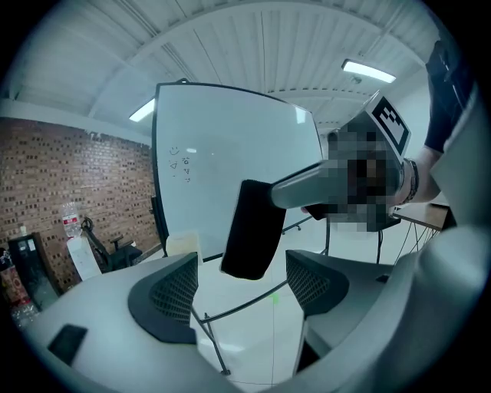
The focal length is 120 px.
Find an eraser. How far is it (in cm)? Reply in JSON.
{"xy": [254, 229], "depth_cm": 12.3}
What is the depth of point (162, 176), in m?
0.41
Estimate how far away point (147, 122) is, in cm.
191.1
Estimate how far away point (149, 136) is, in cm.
222.0
